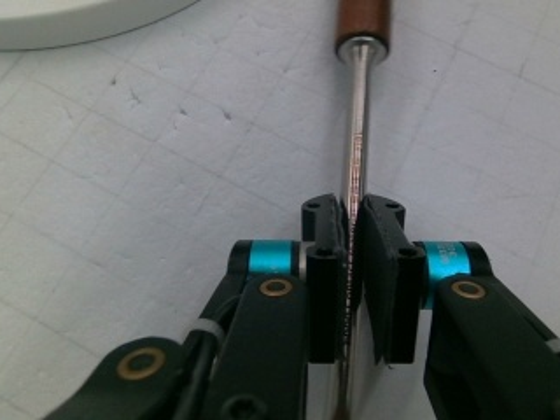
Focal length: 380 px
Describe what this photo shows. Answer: A black gripper with bright blue parts has its jaws around the shiny metal shaft of a tool with a brown handle. The tool is over a pale surface marked with faint lines. Part of a white object with a curved edge shows at the top left.
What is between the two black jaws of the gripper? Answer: The thin metal shaft of a tool is between the jaws.
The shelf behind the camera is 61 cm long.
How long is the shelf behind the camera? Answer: The shelf behind the camera is 61 cm long.
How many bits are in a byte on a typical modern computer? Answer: Eight bits
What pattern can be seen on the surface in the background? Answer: Faint grid lines
i need the depth for the point at x=494, y=186
[centimetres] Answer: 11.4 cm
dist the point located at x=357, y=132 to the point at x=527, y=270, in centimetres? Answer: 6.7 cm
Depth reading at the point located at x=357, y=132, in centimetres? Answer: 9.7 cm
